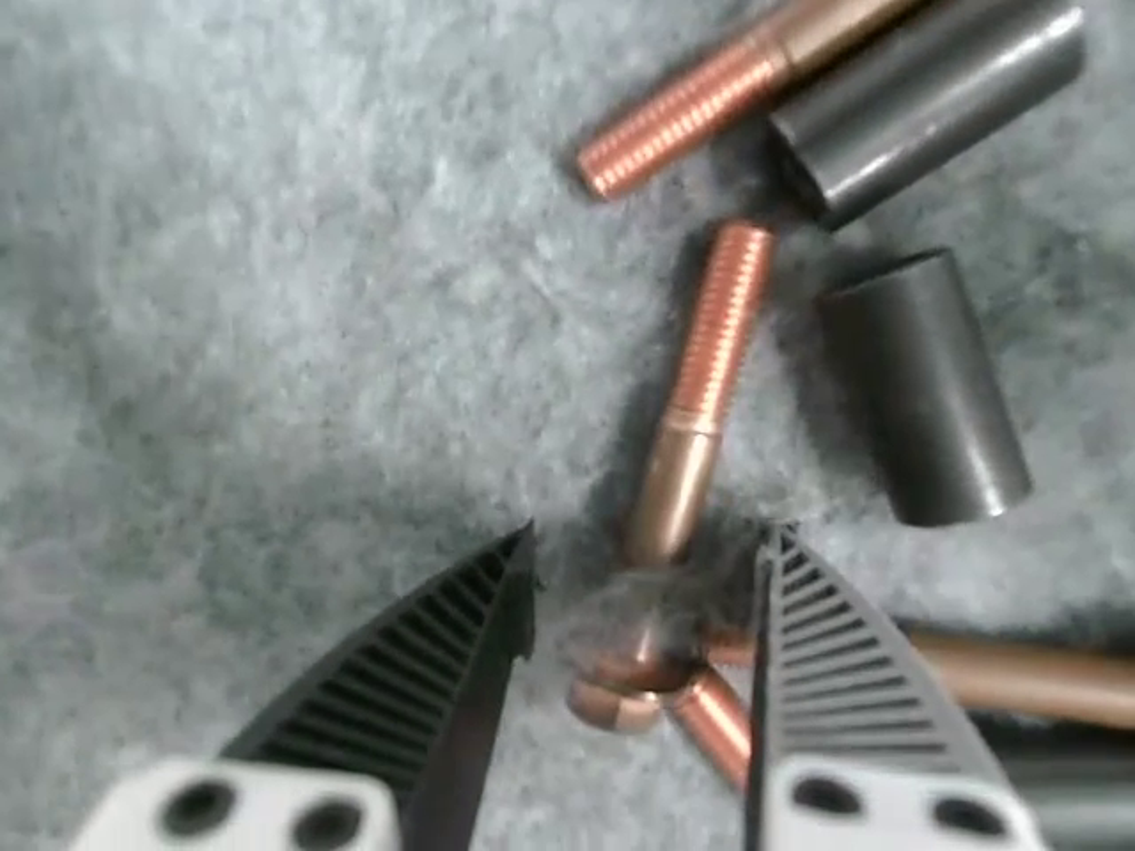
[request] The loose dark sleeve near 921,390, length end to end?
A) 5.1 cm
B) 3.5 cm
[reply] B
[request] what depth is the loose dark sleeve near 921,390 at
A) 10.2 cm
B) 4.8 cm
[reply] A
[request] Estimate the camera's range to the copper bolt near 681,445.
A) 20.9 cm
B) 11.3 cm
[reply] B
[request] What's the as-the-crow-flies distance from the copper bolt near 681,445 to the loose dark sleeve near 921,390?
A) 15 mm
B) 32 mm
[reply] B
